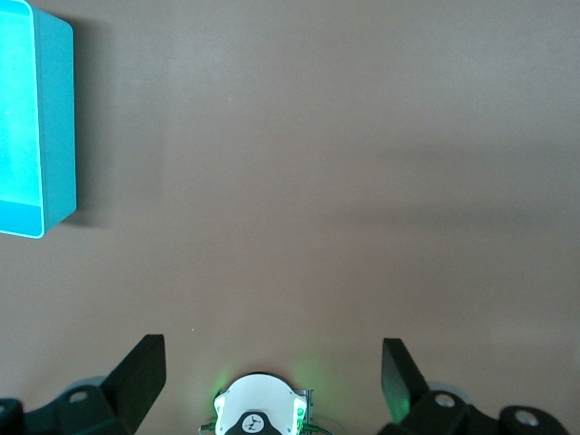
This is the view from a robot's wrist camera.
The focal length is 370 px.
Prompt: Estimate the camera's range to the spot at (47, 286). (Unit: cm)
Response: 69.6

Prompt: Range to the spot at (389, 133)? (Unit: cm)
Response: 58.9

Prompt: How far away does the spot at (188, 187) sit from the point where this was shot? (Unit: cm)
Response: 62.8

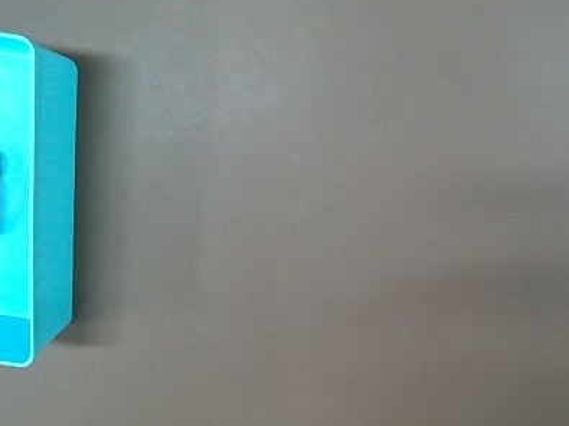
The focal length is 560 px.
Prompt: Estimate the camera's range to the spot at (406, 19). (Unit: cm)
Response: 58.8

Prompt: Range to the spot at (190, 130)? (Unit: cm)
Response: 63.4

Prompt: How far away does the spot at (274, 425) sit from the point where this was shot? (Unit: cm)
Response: 67.3

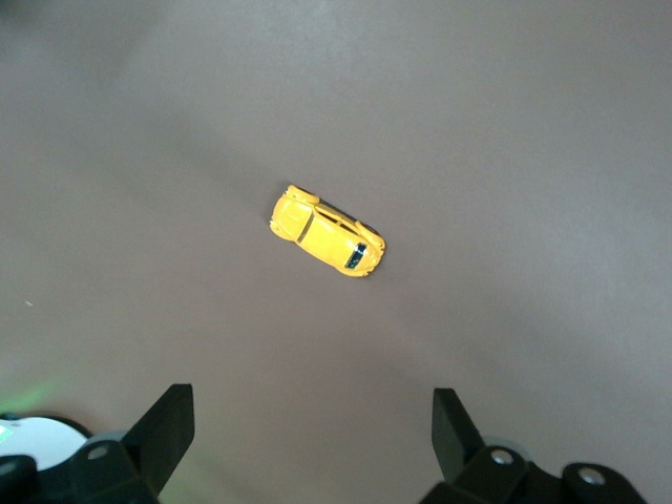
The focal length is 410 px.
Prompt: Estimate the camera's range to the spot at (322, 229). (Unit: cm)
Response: 35.0

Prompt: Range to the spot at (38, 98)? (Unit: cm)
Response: 39.0

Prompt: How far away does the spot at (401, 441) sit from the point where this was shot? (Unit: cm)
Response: 42.5

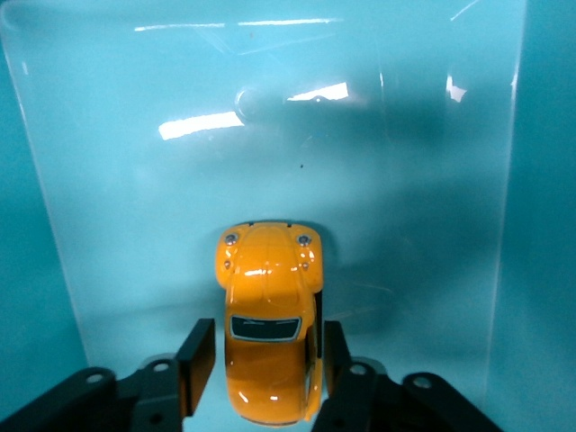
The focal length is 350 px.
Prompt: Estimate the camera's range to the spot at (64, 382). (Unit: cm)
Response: 10.7

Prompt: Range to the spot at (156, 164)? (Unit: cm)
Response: 16.6

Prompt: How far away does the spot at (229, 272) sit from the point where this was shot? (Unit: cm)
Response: 15.0

